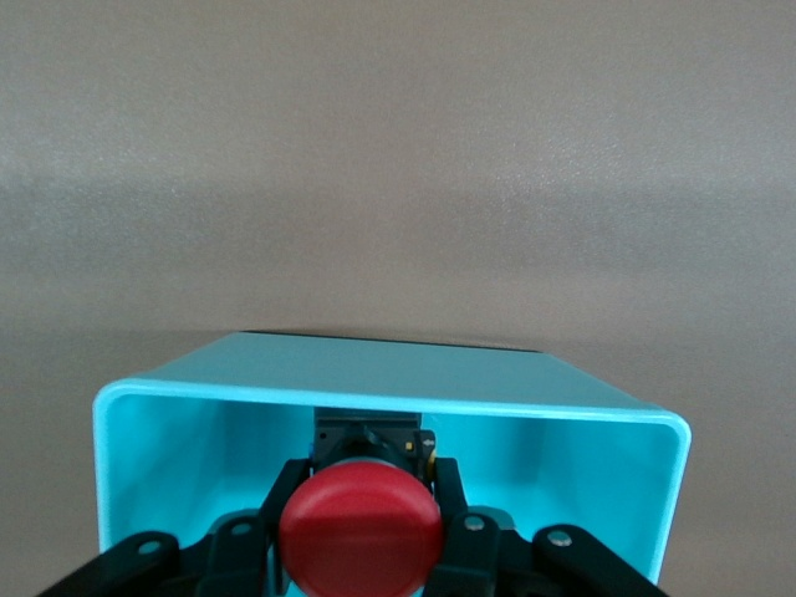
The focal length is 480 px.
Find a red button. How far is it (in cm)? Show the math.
Pixel: (361, 525)
Endpoints: (280, 529), (442, 529)
Size in the image = 442 − 280 = 162 px
Actual size ≈ 3.8 cm
Distance from the camera = focal length × actual size / size in the image = 480 × 3.8 / 162 = 11.3 cm
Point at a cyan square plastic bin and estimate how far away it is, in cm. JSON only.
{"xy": [554, 447], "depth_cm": 18.4}
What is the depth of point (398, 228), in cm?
17.3
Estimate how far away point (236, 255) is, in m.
0.171
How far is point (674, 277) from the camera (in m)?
0.183
